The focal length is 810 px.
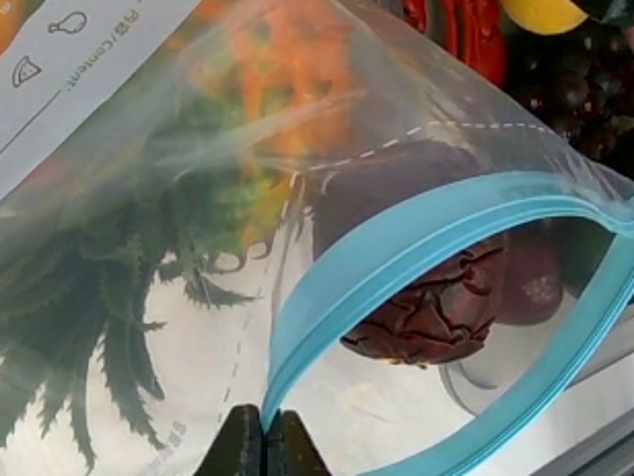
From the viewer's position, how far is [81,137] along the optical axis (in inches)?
8.88

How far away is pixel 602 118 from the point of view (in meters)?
0.453

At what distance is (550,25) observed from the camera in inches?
16.23

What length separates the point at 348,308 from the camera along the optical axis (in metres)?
0.145

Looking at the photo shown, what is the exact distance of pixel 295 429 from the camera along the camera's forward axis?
0.125m

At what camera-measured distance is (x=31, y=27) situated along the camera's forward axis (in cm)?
24.8

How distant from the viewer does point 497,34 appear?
1.406 ft
